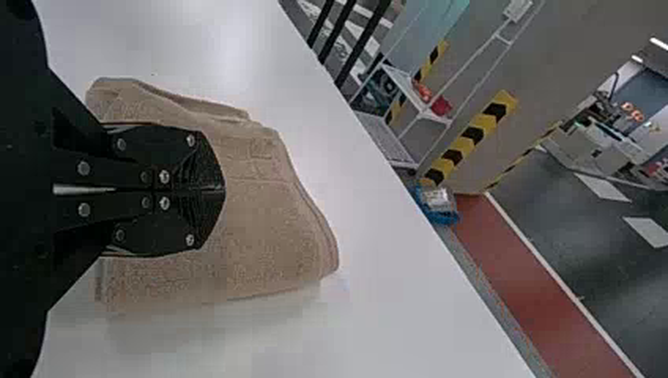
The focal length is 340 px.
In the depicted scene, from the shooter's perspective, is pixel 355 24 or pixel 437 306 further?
pixel 355 24

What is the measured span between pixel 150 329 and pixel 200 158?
13.1cm

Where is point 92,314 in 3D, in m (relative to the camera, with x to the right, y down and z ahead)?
(-0.155, 0.080, 0.213)

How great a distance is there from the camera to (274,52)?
0.65 metres

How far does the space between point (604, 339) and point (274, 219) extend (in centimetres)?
281.1

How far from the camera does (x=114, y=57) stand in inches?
15.81

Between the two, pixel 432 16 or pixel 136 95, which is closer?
pixel 136 95

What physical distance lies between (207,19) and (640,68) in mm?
9829

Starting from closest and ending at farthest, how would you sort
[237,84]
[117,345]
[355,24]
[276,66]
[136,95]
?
1. [117,345]
2. [136,95]
3. [237,84]
4. [276,66]
5. [355,24]

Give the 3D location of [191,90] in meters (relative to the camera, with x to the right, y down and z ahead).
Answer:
(-0.188, -0.124, 0.434)

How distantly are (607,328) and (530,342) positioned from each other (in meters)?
1.00

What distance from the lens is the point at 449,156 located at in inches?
90.32

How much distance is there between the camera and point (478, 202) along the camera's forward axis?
9.104 feet

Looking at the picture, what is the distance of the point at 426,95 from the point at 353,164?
1.82 meters

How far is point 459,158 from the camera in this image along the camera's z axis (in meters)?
2.27

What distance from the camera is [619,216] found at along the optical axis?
197.91 inches

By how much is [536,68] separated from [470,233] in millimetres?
1096

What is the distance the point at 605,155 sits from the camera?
6491 millimetres

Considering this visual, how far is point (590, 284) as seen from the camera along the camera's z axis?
2744 millimetres

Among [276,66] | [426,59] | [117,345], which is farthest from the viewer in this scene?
[426,59]

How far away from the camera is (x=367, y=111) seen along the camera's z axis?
2791 mm

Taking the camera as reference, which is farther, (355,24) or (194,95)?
(355,24)

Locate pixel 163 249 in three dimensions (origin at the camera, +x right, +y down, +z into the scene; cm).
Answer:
(-7.9, 2.8, 15.4)
